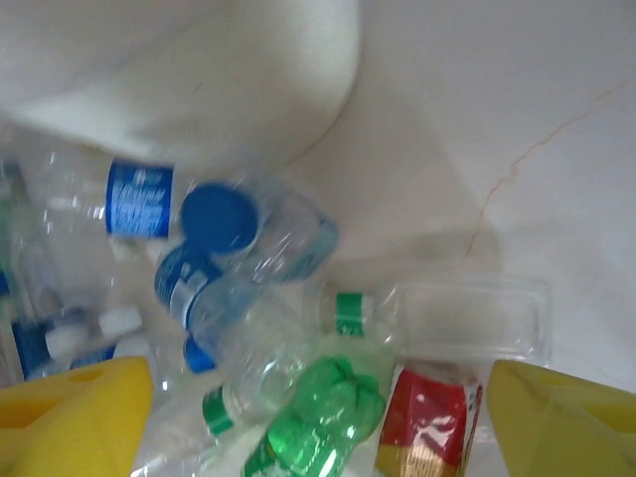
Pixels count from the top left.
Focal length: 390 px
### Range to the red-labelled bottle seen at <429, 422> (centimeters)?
23.9 centimeters.

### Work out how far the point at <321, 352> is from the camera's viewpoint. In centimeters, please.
28.1 centimeters.

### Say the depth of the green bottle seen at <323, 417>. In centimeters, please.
26.1 centimeters.

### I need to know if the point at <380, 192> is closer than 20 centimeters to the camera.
No.

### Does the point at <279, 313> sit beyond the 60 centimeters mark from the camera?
No.

